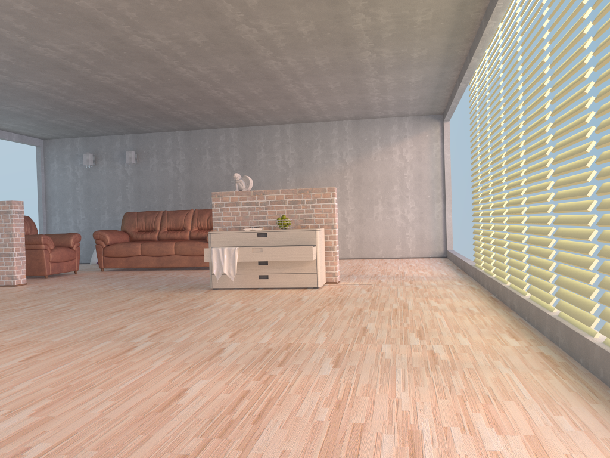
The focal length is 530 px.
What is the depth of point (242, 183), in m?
5.986
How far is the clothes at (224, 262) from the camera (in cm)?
532.0
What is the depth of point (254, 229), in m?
5.630
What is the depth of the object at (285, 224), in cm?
565.3
